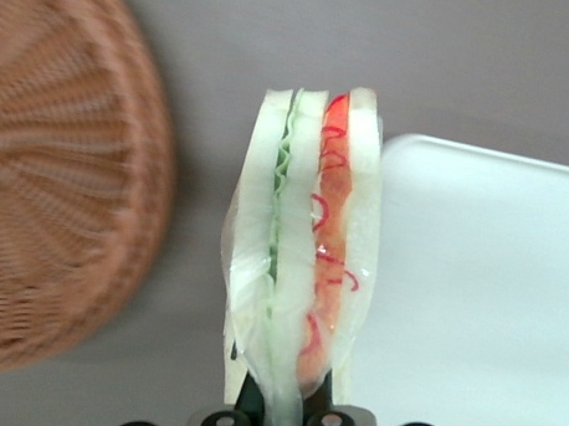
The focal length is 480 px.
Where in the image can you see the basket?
[27,162]

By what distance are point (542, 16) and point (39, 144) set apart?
1.121 feet

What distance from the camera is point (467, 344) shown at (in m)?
0.37

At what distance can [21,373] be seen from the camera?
1.266ft

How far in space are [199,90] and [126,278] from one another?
0.431 ft

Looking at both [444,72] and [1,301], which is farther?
[1,301]

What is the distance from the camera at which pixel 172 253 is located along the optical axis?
14.10 inches

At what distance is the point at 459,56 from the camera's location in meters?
0.32

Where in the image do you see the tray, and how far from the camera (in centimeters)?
(549, 323), 36.2 centimeters

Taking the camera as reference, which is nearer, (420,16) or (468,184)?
(420,16)

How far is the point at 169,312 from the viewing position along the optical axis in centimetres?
37.0

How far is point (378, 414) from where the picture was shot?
1.265 ft

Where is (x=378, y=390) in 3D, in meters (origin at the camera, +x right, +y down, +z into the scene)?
(0.076, 0.144, 0.380)

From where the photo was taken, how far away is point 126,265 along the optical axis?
0.989 feet

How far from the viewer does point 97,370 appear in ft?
1.26

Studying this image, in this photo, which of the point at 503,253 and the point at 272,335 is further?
the point at 503,253

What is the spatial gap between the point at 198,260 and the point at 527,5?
28.7cm

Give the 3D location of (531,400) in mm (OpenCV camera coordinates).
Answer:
(206, 157, 379)

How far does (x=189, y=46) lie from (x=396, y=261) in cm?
20.7

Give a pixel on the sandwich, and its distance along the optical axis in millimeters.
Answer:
(304, 261), 141 millimeters
